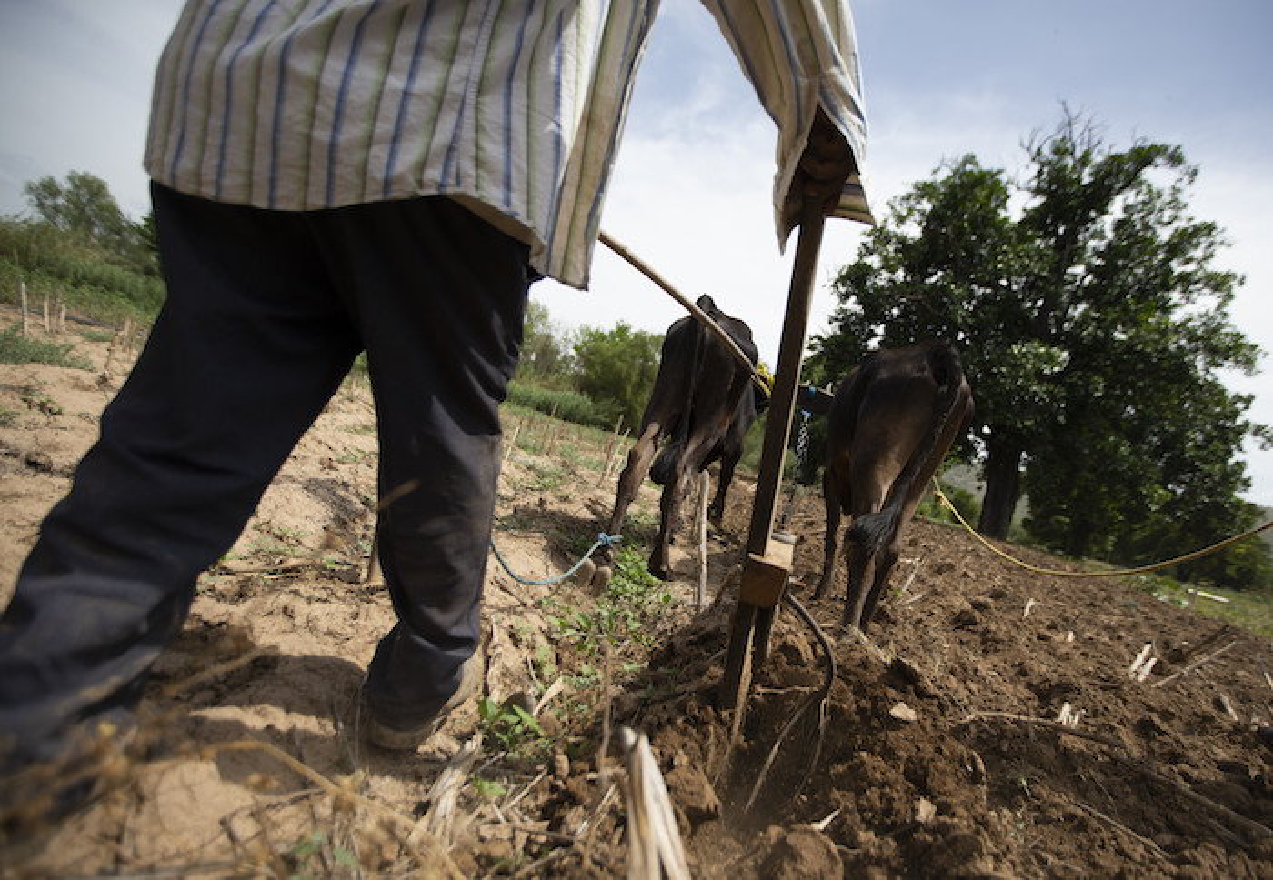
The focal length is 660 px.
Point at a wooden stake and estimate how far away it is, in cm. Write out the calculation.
Position in the image: (702, 539)
Edges: (701, 606), (704, 471)
Apparent span = sqrt((704 - 701)^2 + (606 - 471)^2) = 135 px
Physical span: about 50.1 cm
Depth = focal length * physical span / apparent span = 660 * 50.1 / 135 = 244.9 cm
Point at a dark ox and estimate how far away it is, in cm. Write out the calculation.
Position in the image: (886, 459)
Edges: (842, 622), (926, 342)
Apparent span = sqrt((926 - 842)^2 + (622 - 342)^2) = 292 px
Physical span: about 103.9 cm
Depth = focal length * physical span / apparent span = 660 * 103.9 / 292 = 234.8 cm
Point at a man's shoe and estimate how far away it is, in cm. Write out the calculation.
Position in the image: (439, 717)
Edges: (380, 748), (484, 671)
Apparent span = sqrt((484 - 380)^2 + (748 - 671)^2) = 129 px
Physical span: about 23.0 cm
Depth = focal length * physical span / apparent span = 660 * 23.0 / 129 = 117.7 cm
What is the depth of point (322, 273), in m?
1.050
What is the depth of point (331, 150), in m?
0.943
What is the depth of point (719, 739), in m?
1.343
